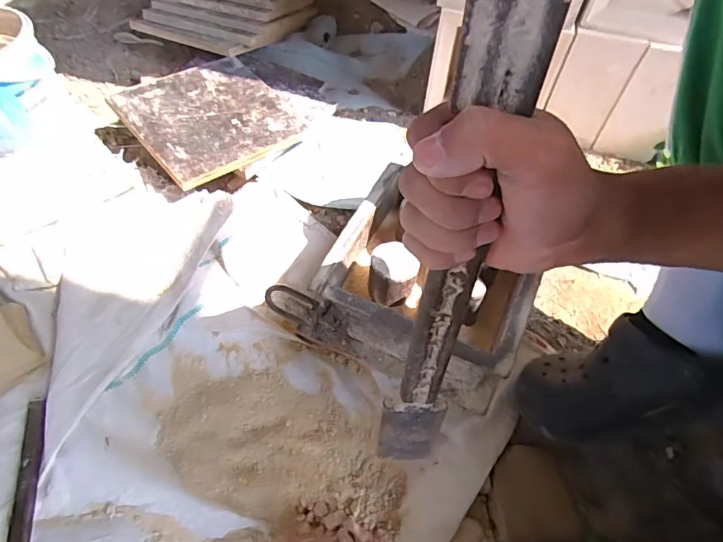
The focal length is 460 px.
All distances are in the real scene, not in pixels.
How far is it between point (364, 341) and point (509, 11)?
47.1cm

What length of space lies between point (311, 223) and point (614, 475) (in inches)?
20.27

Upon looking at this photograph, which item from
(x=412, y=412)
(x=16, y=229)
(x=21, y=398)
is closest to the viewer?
(x=412, y=412)

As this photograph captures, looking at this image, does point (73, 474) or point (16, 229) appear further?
point (16, 229)

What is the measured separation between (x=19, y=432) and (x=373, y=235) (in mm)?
470

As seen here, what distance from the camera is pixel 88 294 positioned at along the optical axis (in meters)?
0.600

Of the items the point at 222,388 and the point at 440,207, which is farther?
the point at 222,388

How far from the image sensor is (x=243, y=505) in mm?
477

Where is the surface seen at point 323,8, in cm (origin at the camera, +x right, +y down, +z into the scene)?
(-8.3, -58.0, 101.9)

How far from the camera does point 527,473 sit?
51.5cm

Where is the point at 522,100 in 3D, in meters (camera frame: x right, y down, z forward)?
(0.065, -0.069, 0.186)

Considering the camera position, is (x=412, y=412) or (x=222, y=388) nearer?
(x=412, y=412)

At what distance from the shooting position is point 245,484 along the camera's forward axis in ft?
1.607

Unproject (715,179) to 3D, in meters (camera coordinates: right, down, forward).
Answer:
(0.185, -0.048, 0.241)

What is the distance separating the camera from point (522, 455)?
528mm

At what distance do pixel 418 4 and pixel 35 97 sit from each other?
2.608ft

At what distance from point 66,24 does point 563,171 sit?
115.1 cm

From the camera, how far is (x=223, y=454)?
51.4 centimetres

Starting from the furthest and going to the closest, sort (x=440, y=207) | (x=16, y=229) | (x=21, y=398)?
1. (x=16, y=229)
2. (x=21, y=398)
3. (x=440, y=207)

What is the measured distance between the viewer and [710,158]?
0.410m

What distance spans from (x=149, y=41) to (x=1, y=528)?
0.857 meters

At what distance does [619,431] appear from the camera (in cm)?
49.1

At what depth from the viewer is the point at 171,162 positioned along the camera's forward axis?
26.61 inches
